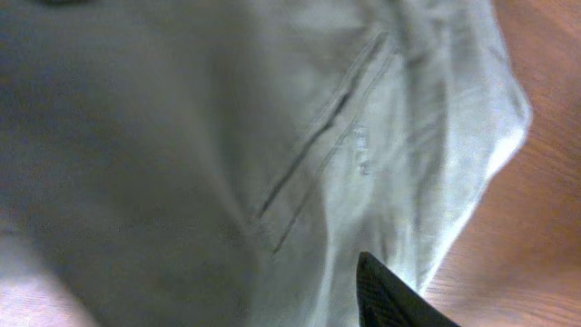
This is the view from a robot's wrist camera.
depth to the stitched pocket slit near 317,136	20 cm
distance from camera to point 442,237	29 cm
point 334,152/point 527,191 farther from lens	point 527,191
